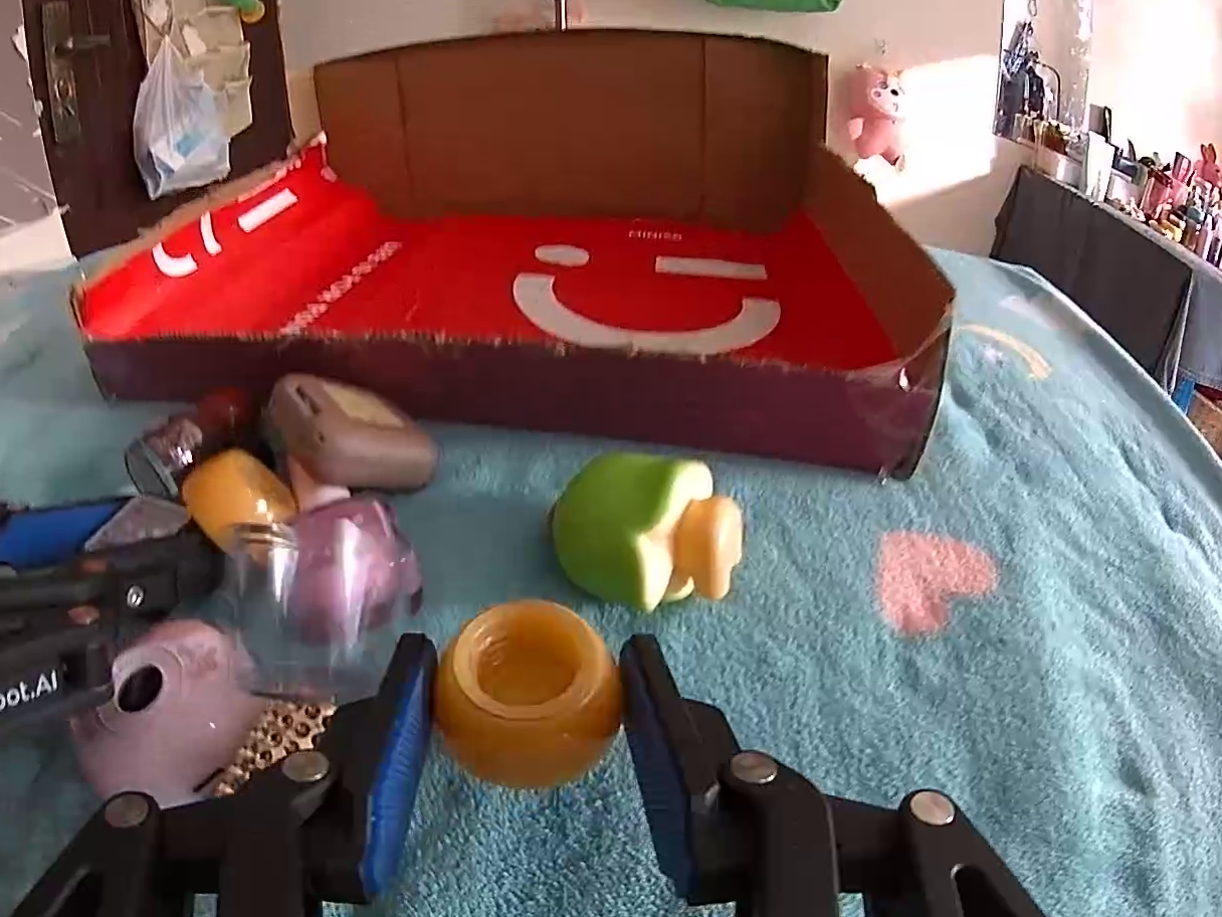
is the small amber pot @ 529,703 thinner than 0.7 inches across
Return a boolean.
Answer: False
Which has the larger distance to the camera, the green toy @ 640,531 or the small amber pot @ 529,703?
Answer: The green toy, it's more distant.
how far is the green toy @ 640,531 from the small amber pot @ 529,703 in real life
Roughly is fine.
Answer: About 5 centimeters, straight-line.
